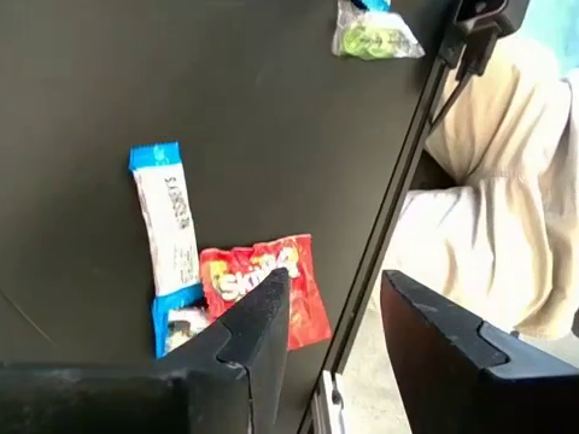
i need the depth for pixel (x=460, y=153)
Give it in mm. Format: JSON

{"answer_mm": 654}

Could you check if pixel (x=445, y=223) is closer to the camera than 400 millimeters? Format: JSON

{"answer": false}

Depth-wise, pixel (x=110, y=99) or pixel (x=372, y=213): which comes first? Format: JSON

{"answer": "pixel (x=110, y=99)"}

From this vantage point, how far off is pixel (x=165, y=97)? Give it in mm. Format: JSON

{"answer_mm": 228}

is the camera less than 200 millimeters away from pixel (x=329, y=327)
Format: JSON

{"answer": false}

